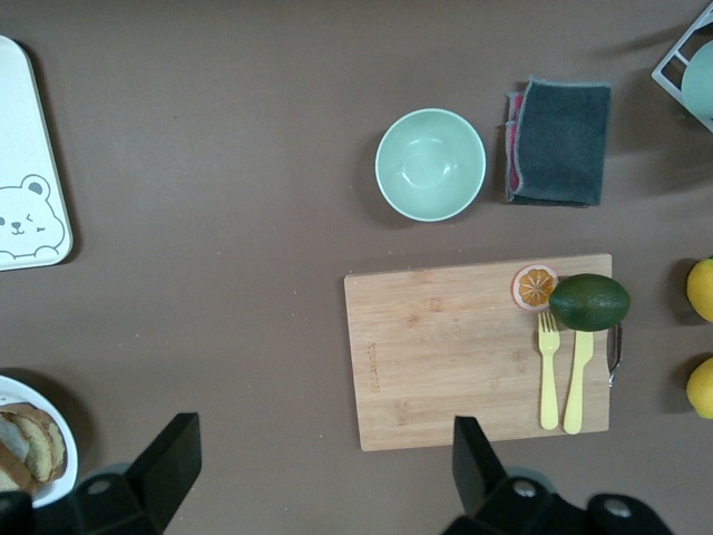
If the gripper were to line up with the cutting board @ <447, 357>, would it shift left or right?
right
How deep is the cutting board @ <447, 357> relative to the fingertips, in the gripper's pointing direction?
373 mm
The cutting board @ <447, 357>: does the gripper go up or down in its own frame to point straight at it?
down
